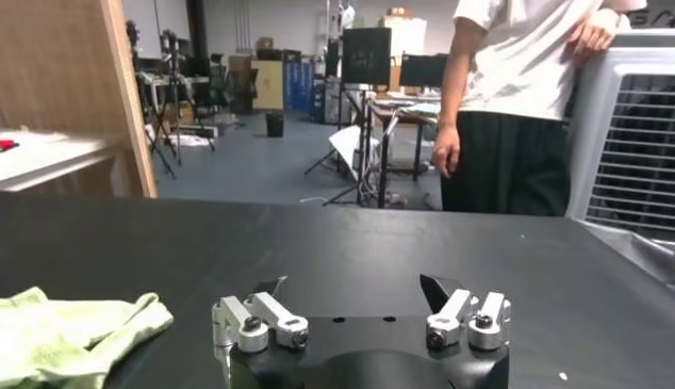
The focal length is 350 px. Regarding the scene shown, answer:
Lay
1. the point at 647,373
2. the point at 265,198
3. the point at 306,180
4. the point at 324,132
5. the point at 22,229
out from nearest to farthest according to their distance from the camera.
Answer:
the point at 647,373
the point at 22,229
the point at 265,198
the point at 306,180
the point at 324,132

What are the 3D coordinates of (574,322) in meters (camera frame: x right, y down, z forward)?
(0.244, 0.132, 0.354)

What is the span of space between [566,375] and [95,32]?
1678 mm

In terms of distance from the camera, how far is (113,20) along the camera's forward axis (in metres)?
0.948

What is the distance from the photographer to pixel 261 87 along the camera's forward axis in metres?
7.287

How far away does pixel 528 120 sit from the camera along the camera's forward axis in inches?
37.34

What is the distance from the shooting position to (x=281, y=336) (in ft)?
0.479

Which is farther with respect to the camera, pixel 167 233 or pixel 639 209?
pixel 639 209

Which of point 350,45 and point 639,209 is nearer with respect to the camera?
point 639,209

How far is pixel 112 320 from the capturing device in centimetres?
32.9

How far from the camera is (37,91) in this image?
1341 millimetres

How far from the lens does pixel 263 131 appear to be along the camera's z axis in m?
5.571

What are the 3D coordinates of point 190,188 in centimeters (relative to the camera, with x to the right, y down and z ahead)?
(-129.0, -5.5, 307.1)

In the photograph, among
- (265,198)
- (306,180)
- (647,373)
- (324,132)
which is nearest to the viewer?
(647,373)

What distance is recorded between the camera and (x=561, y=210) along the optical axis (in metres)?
1.012

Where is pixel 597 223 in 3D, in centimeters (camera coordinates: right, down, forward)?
(77.1, 8.5, 102.2)

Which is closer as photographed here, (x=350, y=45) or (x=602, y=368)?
(x=602, y=368)

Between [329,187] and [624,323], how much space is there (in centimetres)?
289.0

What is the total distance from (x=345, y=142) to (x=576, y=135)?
2.460m

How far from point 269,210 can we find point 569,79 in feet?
2.994

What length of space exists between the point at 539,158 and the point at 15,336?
110.4cm

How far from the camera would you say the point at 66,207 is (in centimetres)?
59.1

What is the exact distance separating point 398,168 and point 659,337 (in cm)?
330.9
